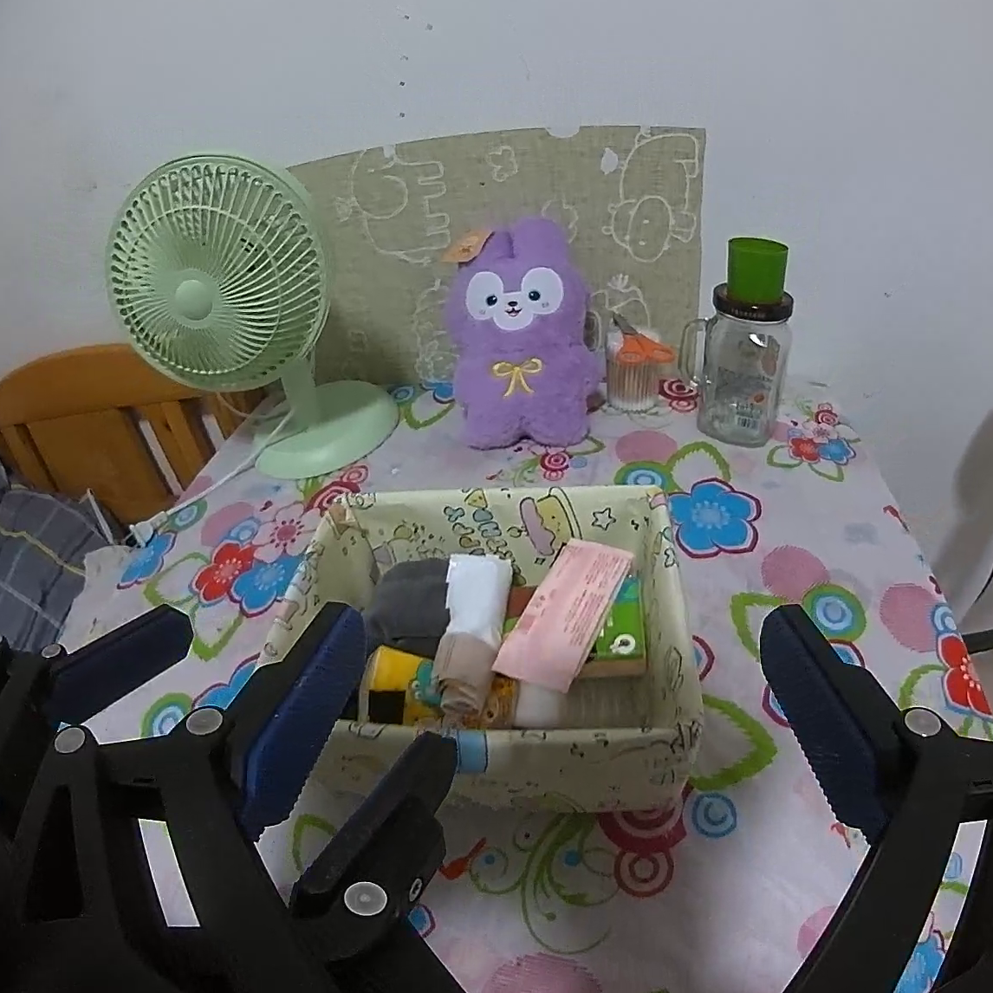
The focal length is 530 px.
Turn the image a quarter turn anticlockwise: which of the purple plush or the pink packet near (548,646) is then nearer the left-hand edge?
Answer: The purple plush
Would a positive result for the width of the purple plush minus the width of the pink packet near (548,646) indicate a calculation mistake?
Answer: No
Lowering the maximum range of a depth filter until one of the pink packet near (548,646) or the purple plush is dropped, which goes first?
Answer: The purple plush
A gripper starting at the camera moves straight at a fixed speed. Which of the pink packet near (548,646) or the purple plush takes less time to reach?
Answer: The pink packet
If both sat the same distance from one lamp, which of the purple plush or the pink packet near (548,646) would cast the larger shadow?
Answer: The purple plush
